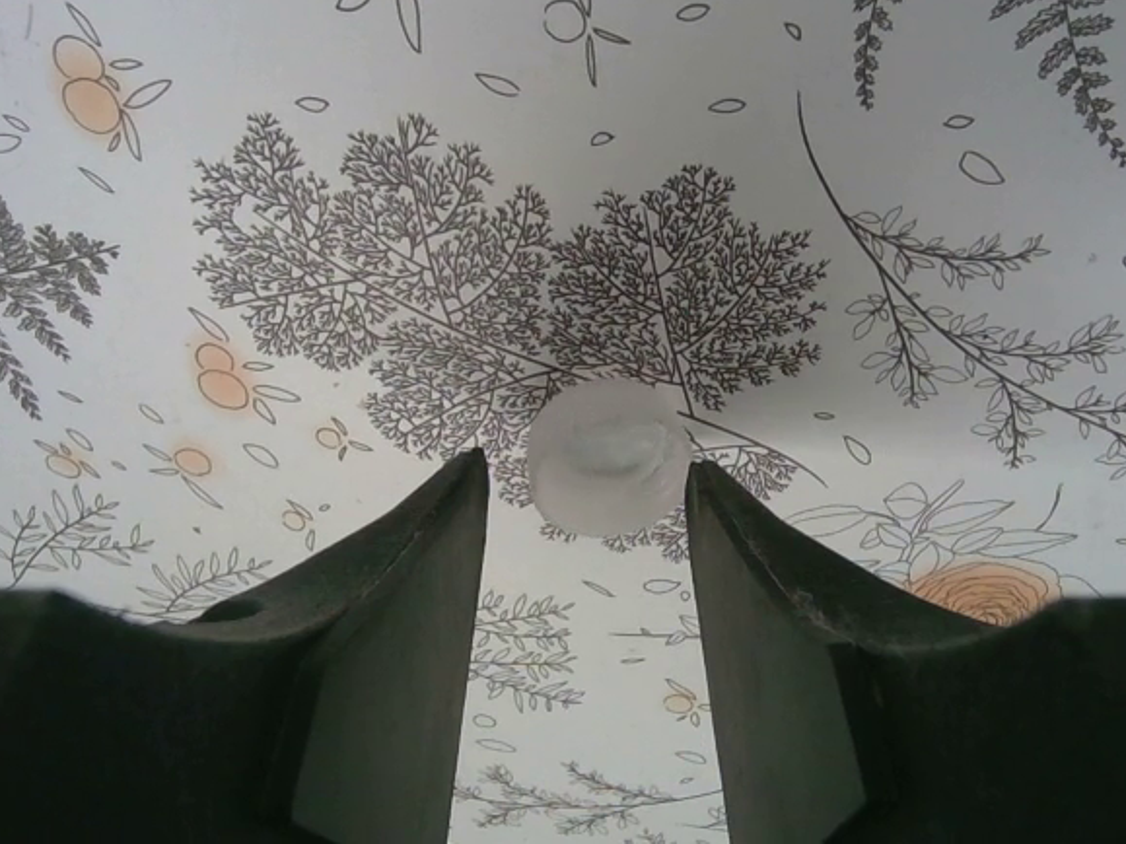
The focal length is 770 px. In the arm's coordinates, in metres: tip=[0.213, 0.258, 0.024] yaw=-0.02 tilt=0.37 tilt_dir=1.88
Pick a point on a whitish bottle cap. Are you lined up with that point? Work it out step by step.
Whitish bottle cap: at (605, 456)
Where the gripper would land: (590, 454)
Error right in the picture ≈ 0.003 m
Error up in the picture ≈ 0.000 m
Picture right, in the arm's axes = (cos(yaw), sin(yaw)) = (cos(-0.02), sin(-0.02)) = (1.000, -0.020)
Picture up, in the arm's axes = (-sin(yaw), cos(yaw)) = (0.020, 1.000)
Move = error right × picture right + error up × picture up = 0.003 × (1.000, -0.020) + 0.000 × (0.020, 1.000) = (0.003, 0.000) m
Goal = tip + move = (0.213, 0.258) + (0.003, 0.000) = (0.216, 0.258) m
Distance to move = √(0.003² + 0.000²) = 0.003 m
Lined up (within 0.02 m)? 0.003 < 0.02, so yes
